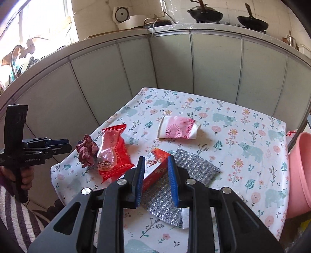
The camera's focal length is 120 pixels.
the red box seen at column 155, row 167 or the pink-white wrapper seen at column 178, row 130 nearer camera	The red box
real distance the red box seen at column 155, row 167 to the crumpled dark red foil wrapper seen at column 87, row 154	13.3 centimetres
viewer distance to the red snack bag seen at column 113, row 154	21.6 centimetres
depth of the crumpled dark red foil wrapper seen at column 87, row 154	20.0 centimetres
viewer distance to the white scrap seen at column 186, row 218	12.5 centimetres
